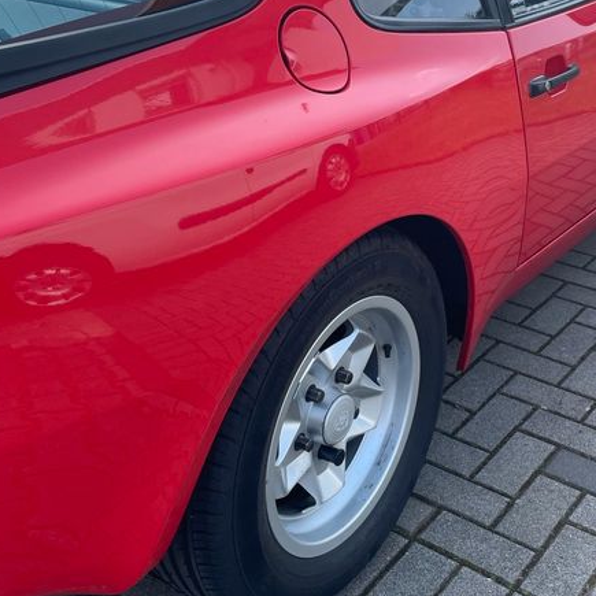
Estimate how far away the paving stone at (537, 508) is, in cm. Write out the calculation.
Endpoints: (562, 485), (513, 540)
Physical size ≈ 18.5 cm
Apparent size = √((562 − 513)² + (540 − 485)²) = 74 px
Focal length ≈ 1010 px
Distance from the camera = focal length × physical size / apparent size = 1010 × 18.5 / 74 = 252.5 cm
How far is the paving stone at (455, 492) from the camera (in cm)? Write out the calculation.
Endpoints: (420, 476), (502, 513)
Physical size ≈ 22.8 cm
Apparent size = √((502 − 420)² + (513 − 476)²) = 90 px
Distance from the camera = focal length × physical size / apparent size = 1010 × 22.8 / 90 = 255.9 cm
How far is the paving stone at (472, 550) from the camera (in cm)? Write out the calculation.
Endpoints: (428, 525), (525, 569)
Physical size ≈ 25.2 cm
Apparent size = √((525 − 428)² + (569 − 525)²) = 107 px
Distance from the camera = focal length × physical size / apparent size = 1010 × 25.2 / 107 = 237.9 cm
